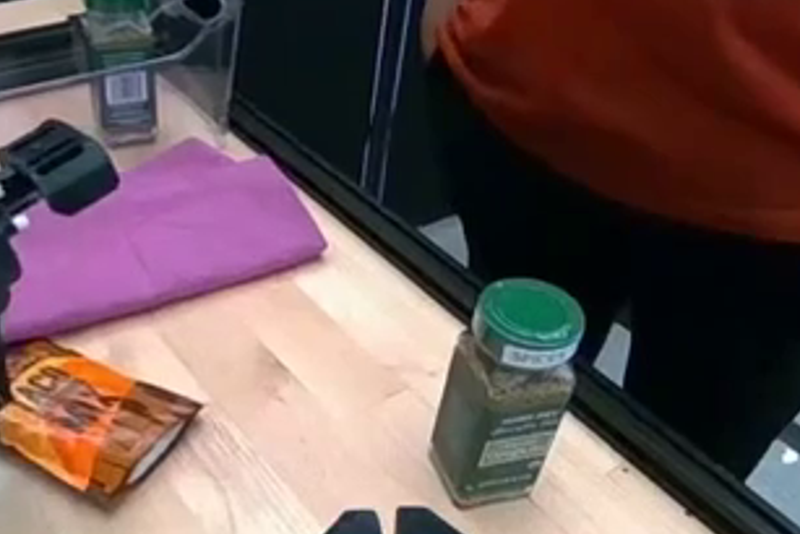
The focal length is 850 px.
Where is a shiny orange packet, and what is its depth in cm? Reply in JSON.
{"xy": [92, 425], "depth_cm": 40.4}
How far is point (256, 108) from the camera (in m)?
0.625
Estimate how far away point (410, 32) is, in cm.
161.5
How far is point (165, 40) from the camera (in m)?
0.599
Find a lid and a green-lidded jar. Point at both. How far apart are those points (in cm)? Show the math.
Lid: at (532, 321), depth ≈ 34.6 cm
Green-lidded jar: at (509, 392), depth ≈ 35.6 cm
Difference across the image ≈ 3.0 cm
Depth difference = 35.6 − 34.6 = 1.0 cm
Straight-line distance = √(difference across the image² + depth difference²) = √(3.0² + 1.0²) = 3.2 cm
